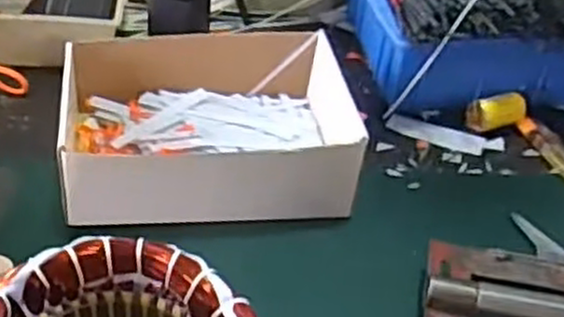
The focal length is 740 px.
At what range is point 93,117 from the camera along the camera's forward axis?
702 millimetres

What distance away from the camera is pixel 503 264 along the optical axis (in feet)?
1.91

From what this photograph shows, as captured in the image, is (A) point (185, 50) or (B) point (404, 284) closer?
(B) point (404, 284)

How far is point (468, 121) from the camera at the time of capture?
77.1cm

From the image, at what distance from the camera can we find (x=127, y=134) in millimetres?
680

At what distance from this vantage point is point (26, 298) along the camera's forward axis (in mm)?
347

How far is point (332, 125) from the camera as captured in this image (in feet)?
2.41

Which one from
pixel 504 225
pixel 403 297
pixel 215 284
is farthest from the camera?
pixel 504 225

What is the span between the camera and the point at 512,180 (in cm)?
71.6

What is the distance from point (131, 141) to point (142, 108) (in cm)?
4.8

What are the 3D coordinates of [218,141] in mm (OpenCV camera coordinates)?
(-59, -15, 681)

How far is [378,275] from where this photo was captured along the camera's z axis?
607 millimetres

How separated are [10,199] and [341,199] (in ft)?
0.93

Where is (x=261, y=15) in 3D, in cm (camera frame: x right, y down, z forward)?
(-2.7, -16.1, 87.1)

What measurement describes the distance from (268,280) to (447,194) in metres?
0.19

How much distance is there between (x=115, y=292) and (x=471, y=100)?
1.649 feet

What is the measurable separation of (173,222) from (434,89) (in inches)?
11.91

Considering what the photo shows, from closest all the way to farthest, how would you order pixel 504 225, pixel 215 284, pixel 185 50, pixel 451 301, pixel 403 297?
pixel 215 284 < pixel 451 301 < pixel 403 297 < pixel 504 225 < pixel 185 50

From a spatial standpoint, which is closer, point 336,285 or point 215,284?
point 215,284

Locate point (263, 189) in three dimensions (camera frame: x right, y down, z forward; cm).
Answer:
(-1.6, 2.5, 60.6)

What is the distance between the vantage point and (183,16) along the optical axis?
79.2 centimetres

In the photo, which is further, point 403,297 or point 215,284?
point 403,297

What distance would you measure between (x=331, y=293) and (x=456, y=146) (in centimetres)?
22.6
